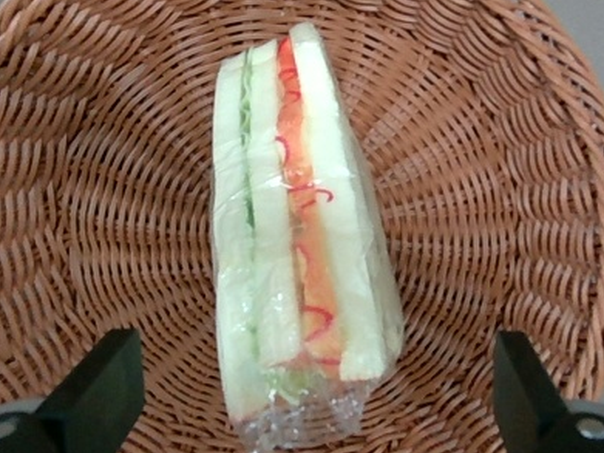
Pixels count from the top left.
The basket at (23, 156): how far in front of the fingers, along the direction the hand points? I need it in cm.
roughly 10.8 cm
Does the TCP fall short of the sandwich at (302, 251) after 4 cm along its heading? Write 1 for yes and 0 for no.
0
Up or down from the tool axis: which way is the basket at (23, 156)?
up
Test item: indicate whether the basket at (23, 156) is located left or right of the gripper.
left
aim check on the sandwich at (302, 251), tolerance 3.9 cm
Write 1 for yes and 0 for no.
1
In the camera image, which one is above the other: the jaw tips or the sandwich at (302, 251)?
the sandwich at (302, 251)
